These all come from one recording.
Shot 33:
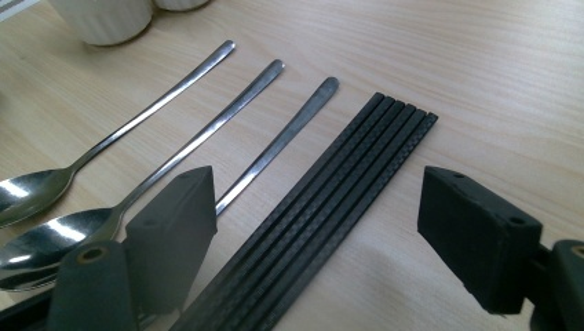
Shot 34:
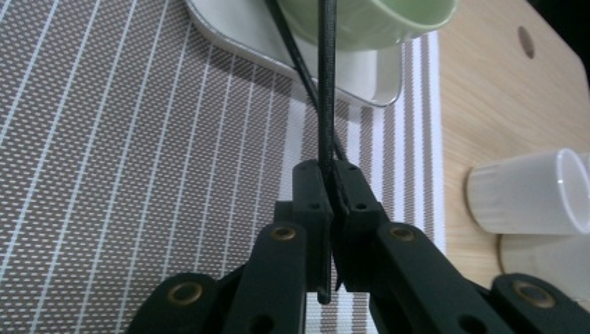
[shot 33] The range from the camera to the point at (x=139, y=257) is 6.5 centimetres.
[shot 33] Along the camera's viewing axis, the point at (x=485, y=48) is 19.9 centimetres out.
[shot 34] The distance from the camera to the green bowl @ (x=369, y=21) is 13.9 centimetres.
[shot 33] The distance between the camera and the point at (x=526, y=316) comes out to 9.5 centimetres.
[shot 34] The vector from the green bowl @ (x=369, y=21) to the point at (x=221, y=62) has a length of 7.7 centimetres.
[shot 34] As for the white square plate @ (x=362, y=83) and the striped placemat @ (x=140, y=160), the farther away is the white square plate.
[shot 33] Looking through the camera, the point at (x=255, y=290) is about 12.7 centimetres away.
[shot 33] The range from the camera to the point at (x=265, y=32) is 22.7 centimetres.
